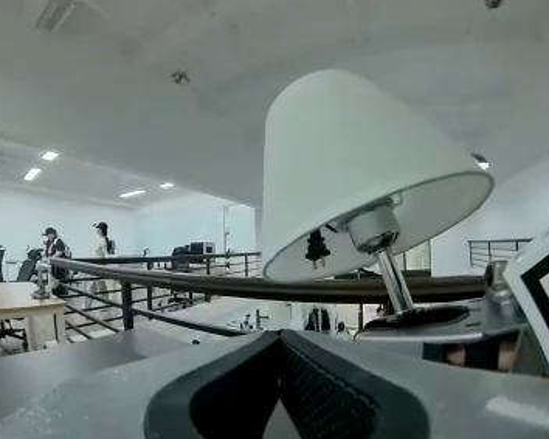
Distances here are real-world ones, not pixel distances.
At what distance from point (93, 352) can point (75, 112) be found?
8.863 ft

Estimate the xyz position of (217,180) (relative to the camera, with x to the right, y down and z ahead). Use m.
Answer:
(-1.106, -0.756, 4.477)

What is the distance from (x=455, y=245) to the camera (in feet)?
21.005

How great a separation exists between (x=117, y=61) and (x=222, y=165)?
2.563 m

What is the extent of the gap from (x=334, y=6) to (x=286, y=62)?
105.1cm

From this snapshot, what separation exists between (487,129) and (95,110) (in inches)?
269.07

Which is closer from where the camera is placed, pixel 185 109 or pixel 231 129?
pixel 185 109

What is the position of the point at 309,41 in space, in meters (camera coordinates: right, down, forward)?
(0.429, -2.296, 2.556)

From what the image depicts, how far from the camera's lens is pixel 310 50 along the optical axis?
2.711 m

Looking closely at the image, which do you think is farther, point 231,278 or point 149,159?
point 149,159

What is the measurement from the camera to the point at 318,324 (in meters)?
7.973

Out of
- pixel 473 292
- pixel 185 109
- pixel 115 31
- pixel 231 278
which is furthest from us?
pixel 185 109

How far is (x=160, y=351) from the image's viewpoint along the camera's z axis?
0.773m

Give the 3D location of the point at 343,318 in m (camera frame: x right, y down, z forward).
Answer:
(2.462, 3.591, 7.849)

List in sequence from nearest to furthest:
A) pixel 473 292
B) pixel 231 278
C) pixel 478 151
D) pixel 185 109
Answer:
pixel 473 292 → pixel 231 278 → pixel 185 109 → pixel 478 151

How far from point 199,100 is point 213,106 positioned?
0.870 ft

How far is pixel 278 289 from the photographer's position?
2.683 feet

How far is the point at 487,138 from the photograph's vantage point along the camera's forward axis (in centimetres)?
400.3

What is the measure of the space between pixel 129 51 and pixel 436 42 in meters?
4.026

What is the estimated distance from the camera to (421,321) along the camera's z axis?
0.518ft

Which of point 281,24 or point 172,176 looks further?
point 172,176

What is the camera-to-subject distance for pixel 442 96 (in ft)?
10.562

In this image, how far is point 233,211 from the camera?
20.647 feet
